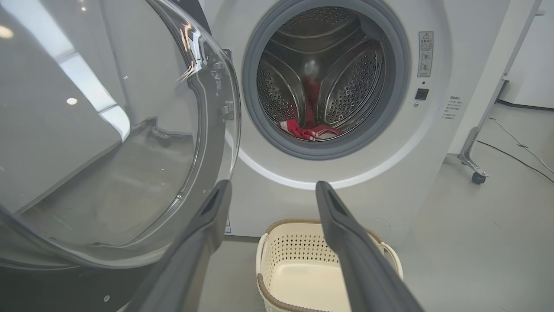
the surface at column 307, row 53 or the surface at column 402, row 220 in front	The surface at column 402, row 220.
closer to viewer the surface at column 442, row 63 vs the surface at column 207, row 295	The surface at column 442, row 63.
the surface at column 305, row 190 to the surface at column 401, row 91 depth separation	11.1 centimetres.
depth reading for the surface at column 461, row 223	73.5 centimetres.
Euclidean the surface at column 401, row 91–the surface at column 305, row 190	28.6 centimetres.
